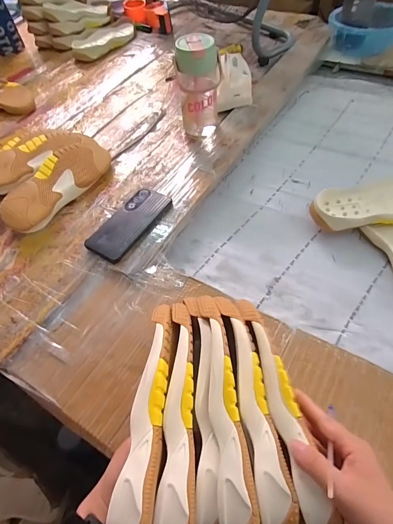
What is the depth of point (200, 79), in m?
0.652
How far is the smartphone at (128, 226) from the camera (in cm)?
58.2
